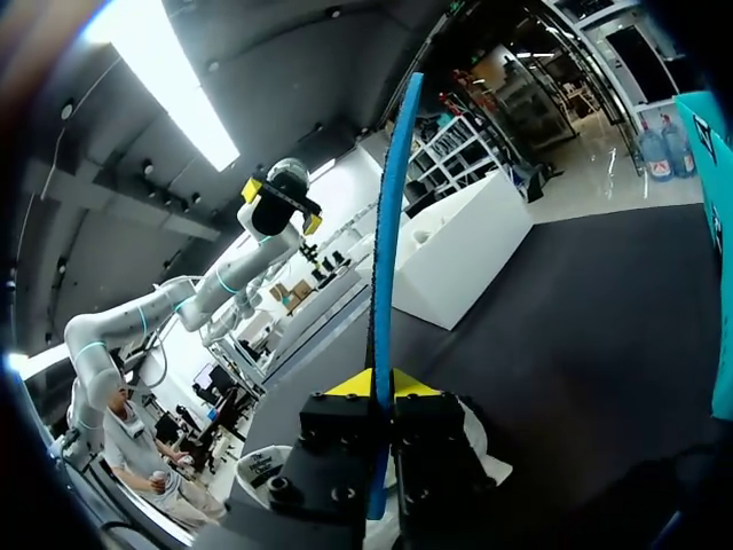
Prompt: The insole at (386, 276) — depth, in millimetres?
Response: I'd say 87 mm.

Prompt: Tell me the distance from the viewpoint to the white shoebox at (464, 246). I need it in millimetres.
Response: The camera is 381 mm from the white shoebox at (464, 246).

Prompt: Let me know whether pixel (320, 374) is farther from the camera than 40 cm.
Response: Yes.

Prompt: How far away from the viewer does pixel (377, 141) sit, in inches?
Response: Roughly 182.8 in from the viewpoint.

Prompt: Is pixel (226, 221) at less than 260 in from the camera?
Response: Yes.

